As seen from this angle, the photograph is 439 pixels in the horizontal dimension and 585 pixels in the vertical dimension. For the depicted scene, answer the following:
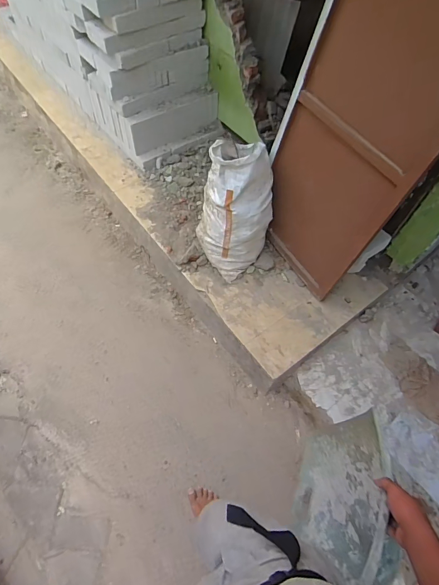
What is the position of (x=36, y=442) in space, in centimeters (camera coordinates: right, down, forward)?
(-73.1, 59.8, 139.6)

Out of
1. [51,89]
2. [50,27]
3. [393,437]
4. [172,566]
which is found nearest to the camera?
[172,566]

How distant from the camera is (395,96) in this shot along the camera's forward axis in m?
1.126

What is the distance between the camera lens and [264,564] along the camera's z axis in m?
0.513

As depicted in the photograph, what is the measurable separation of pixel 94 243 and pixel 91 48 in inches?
37.61

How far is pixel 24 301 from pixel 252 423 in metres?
1.221

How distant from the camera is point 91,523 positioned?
1.257 meters

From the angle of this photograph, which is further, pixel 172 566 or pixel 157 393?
pixel 157 393

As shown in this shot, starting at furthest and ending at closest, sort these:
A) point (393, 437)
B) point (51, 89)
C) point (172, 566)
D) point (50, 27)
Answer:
point (51, 89)
point (50, 27)
point (393, 437)
point (172, 566)

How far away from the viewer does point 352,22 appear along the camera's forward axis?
3.871ft

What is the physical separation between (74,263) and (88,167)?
619 millimetres

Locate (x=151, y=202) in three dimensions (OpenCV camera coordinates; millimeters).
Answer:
(-367, -484, 1879)

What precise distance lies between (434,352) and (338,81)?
1236mm

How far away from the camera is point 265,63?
2038mm

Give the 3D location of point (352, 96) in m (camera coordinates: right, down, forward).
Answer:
(0.485, -0.716, 1.274)

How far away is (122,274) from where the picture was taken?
1831mm

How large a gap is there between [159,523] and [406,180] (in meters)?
1.449

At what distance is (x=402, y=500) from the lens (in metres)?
0.585

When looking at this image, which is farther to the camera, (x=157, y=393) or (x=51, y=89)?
(x=51, y=89)

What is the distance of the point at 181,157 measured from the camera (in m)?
2.020

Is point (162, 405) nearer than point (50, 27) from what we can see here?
Yes

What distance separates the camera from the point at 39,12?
1954 millimetres

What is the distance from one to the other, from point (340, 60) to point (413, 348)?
48.90 inches
